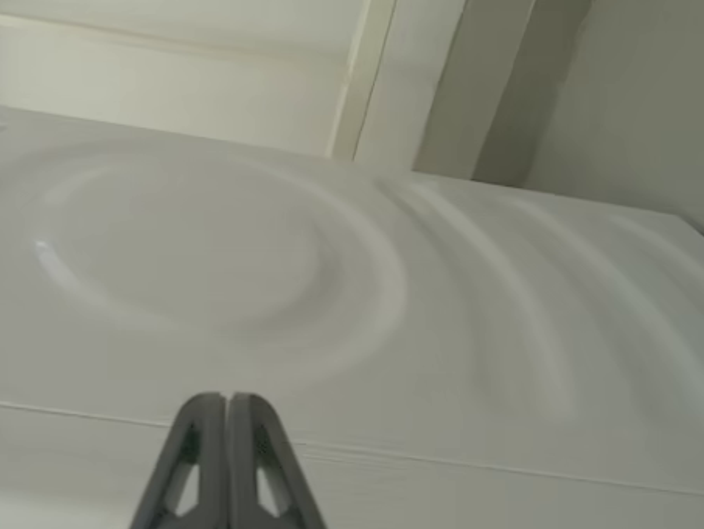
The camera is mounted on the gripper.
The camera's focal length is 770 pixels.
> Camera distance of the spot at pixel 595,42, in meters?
Roughly 0.951 m.
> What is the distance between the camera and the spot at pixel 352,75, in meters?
Roughly 1.011 m.
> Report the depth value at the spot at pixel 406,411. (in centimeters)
Roughly 36.3 cm.
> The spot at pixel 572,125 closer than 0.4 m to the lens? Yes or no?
No.
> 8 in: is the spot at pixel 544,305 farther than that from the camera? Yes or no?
Yes.
